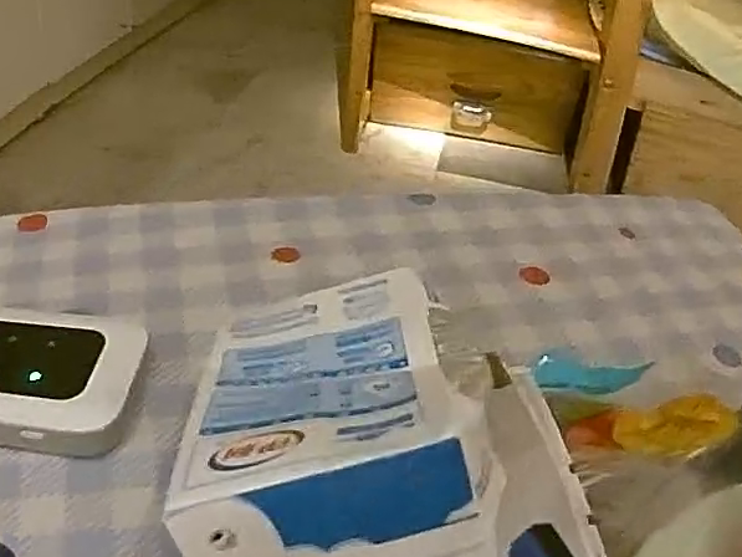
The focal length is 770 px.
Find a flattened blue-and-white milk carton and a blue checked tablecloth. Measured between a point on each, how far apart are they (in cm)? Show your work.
Flattened blue-and-white milk carton: pixel (327, 460), depth ≈ 15.2 cm
Blue checked tablecloth: pixel (66, 510), depth ≈ 23.2 cm
Gap in the image plane ≈ 7.9 cm
Depth gap = 23.2 - 15.2 = 8.0 cm
Total distance = sqrt(gap in the image plane^2 + depth gap^2) = sqrt(7.9^2 + 8.0^2) = 11.2 cm
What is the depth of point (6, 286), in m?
0.323
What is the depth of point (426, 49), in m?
1.344
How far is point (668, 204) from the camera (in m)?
0.406
